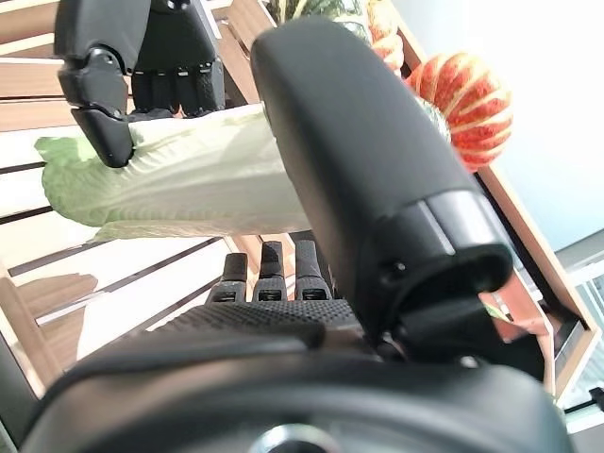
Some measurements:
(1) how far is it the surface at <192, 23> to the surface at <63, 14>
[cm] Use a full sentence.
Solution: The straight-line distance between the surface at <192, 23> and the surface at <63, 14> is 8.5 centimeters.
(2) Give me the depth of the surface at <160, 59>. [cm] Use a full sentence.
Solution: From where the picture was taken, the surface at <160, 59> is about 22.6 centimeters away.
(3) Depth of the surface at <429, 344> from the viewer? [cm] Use a full sentence.
Solution: Looking through the camera, the surface at <429, 344> is about 5.6 centimeters away.
(4) How much distance lies between the surface at <160, 59> and the surface at <566, 325>, point to point? [cm] Use a full sentence.
Solution: The distance of the surface at <160, 59> from the surface at <566, 325> is about 80.0 centimeters.
